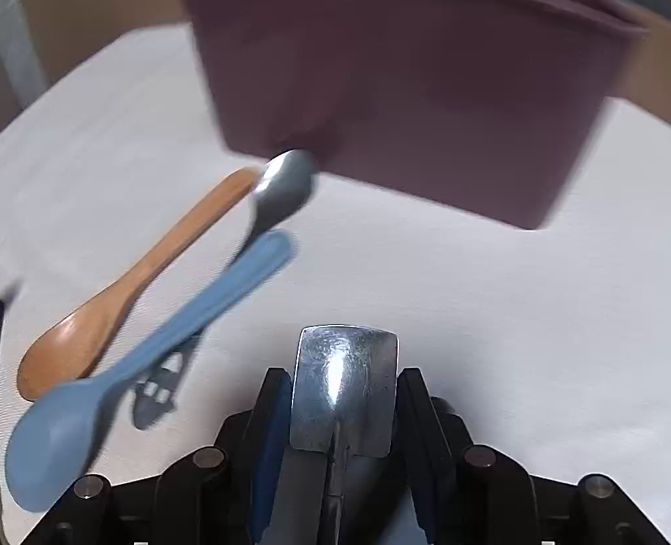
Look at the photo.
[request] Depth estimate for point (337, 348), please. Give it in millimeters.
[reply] I'd estimate 121 millimeters.
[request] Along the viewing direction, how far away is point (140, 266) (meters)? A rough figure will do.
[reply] Depth: 0.16 meters.
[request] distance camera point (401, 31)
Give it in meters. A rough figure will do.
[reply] Somewhere near 0.12 meters.
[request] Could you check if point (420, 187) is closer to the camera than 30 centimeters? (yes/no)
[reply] yes
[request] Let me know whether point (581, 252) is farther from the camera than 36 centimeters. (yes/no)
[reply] no
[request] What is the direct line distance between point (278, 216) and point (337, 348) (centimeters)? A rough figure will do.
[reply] About 8 centimeters apart.
